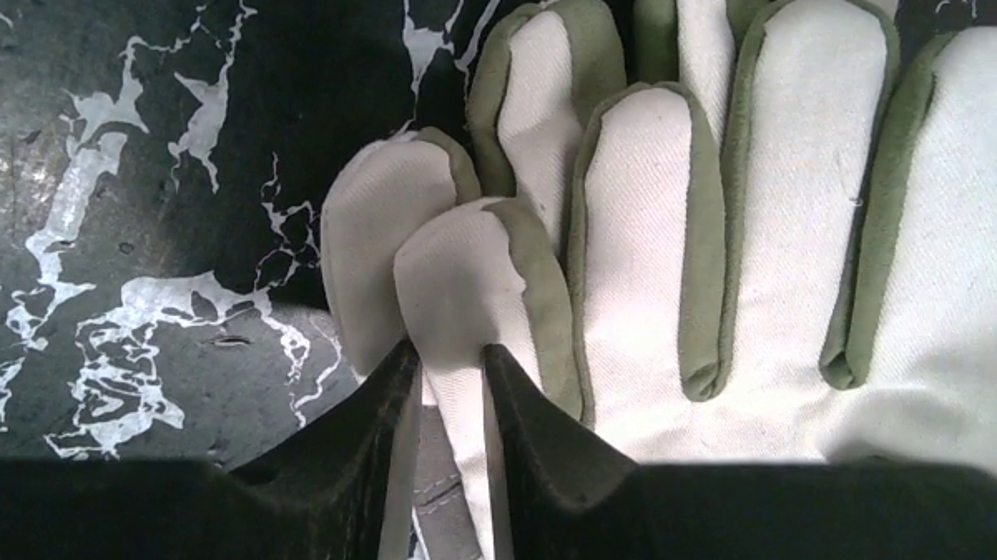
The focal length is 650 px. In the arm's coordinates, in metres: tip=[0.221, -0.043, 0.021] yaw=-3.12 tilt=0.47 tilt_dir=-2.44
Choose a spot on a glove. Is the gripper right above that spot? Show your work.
Glove: at (768, 228)
Going straight down, the gripper lands at: (451, 356)
Offset right in the picture ~ 0.065 m
Offset up in the picture ~ 0.031 m
Picture right, in the arm's axes = (cos(yaw), sin(yaw)) = (cos(-3.12), sin(-3.12)) = (-1.000, -0.022)
Picture up, in the arm's axes = (-sin(yaw), cos(yaw)) = (0.022, -1.000)
Move = offset right * picture right + offset up * picture up = 0.065 * (-1.000, -0.022) + 0.031 * (0.022, -1.000) = (-0.064, -0.032) m
New position = tip + move = (0.221, -0.043) + (-0.064, -0.032) = (0.157, -0.075) m
Distance to move = sqrt((-0.064)**2 + (-0.032)**2) = 0.072 m
Lined up (within 0.02 m)? 0.072 >= 0.02, so no
